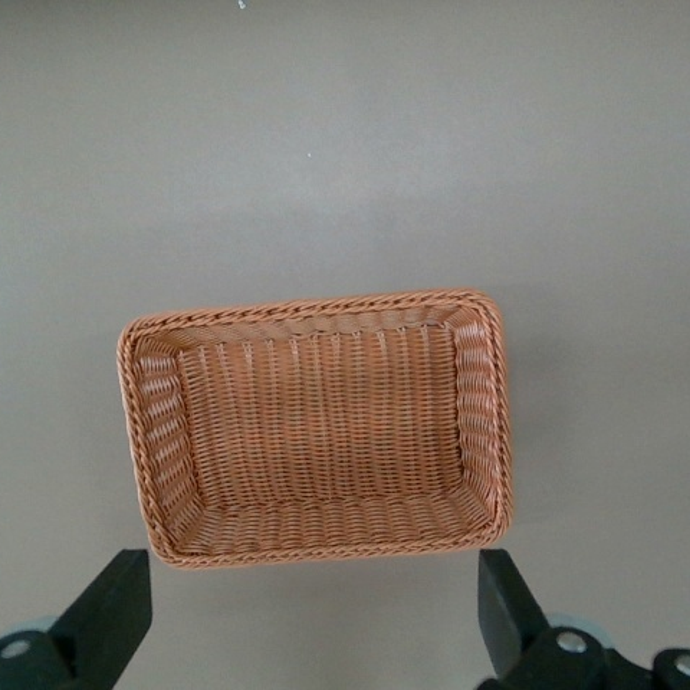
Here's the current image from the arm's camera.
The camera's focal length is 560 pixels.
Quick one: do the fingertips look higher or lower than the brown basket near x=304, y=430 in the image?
In the image, the fingertips appear lower than the brown basket near x=304, y=430.
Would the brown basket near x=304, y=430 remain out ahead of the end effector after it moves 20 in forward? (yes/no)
no
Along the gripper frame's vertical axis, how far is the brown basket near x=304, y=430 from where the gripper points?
In the gripper's own frame, the vertical correction needed to align with the brown basket near x=304, y=430 is 5.3 cm down.
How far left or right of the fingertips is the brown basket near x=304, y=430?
Roughly 3.8 cm left for the brown basket near x=304, y=430.
